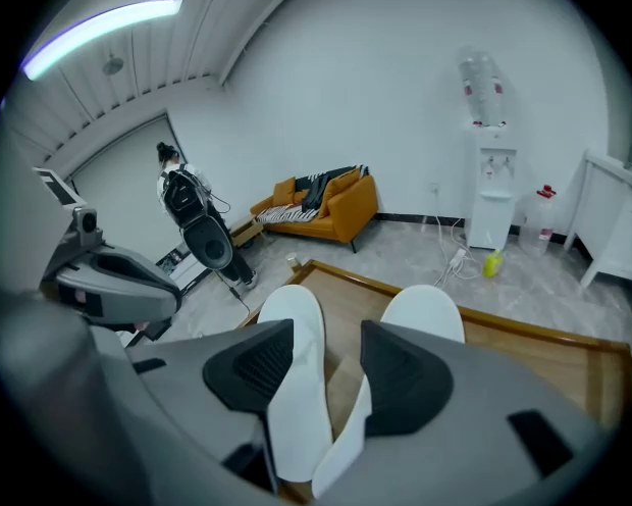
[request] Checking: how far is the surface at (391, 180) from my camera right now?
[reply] Roughly 129.1 centimetres.
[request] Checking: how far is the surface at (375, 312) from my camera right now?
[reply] Roughly 20.5 centimetres.
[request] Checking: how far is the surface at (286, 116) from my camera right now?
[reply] Roughly 149.4 centimetres.
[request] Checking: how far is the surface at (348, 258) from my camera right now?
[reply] Roughly 136.4 centimetres.
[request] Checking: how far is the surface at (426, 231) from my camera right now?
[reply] Roughly 122.1 centimetres.
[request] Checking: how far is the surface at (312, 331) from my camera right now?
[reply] Roughly 20.2 centimetres.
